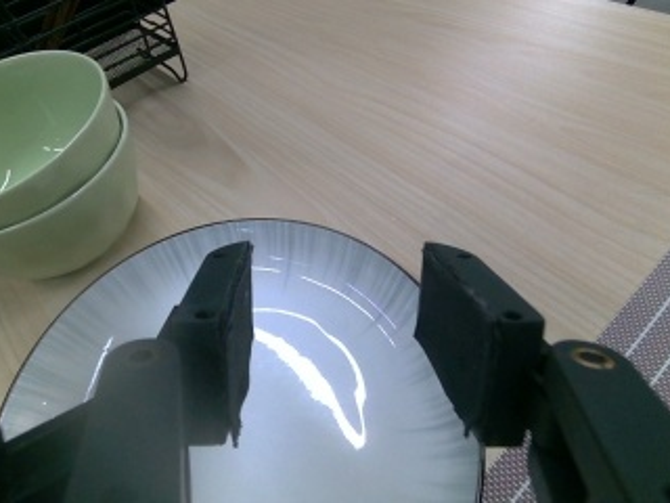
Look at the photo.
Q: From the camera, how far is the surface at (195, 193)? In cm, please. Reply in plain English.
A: The distance between the lens and the surface at (195, 193) is 29.1 cm.
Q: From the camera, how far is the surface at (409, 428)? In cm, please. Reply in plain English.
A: The distance between the lens and the surface at (409, 428) is 17.4 cm.
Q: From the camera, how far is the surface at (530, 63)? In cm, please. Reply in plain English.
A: The distance between the lens and the surface at (530, 63) is 35.6 cm.
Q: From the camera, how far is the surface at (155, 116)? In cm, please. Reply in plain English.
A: The distance between the lens and the surface at (155, 116) is 34.7 cm.
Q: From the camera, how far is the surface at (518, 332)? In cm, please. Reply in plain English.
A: The distance between the lens and the surface at (518, 332) is 7.3 cm.
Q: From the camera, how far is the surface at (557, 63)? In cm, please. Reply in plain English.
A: The distance between the lens and the surface at (557, 63) is 35.3 cm.
